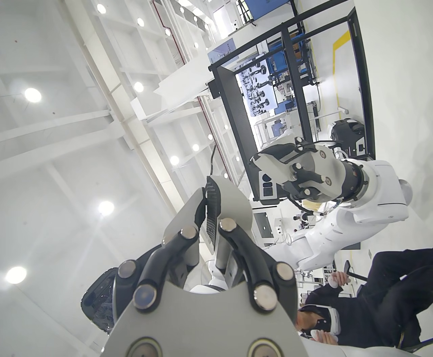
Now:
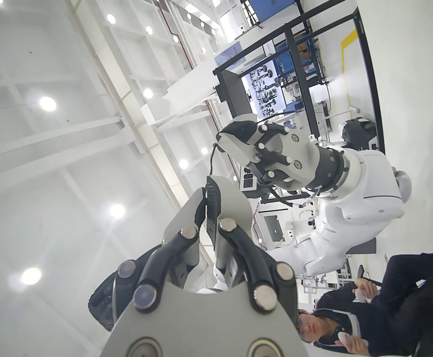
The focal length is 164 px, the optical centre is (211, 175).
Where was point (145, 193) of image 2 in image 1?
[135, 190]
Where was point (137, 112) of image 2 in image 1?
[127, 106]
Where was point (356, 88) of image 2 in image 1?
[346, 89]
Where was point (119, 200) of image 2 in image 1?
[108, 197]
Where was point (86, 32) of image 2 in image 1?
[74, 22]
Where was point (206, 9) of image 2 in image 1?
[200, 3]
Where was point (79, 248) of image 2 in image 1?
[66, 246]
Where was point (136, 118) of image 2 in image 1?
[126, 112]
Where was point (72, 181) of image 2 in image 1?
[58, 176]
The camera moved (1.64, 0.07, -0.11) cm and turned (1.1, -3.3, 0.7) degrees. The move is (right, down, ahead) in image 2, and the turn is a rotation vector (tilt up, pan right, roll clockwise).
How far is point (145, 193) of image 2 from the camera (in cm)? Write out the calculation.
In image 1: (135, 190)
Lens distortion: small
Corrected for the turn = (135, 190) rotated by (-1.1, 3.3, -0.7) degrees = (146, 194)
Parallax in x = 146 - 145 = 1 px, too small to triangulate
Depth ≈ 312.3 cm
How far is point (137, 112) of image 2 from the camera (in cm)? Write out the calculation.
In image 1: (127, 106)
Lens distortion: small
Corrected for the turn = (127, 106) rotated by (-1.1, 3.3, -0.7) degrees = (138, 112)
Parallax in x = 138 - 137 = 1 px, too small to triangulate
Depth ≈ 294.9 cm
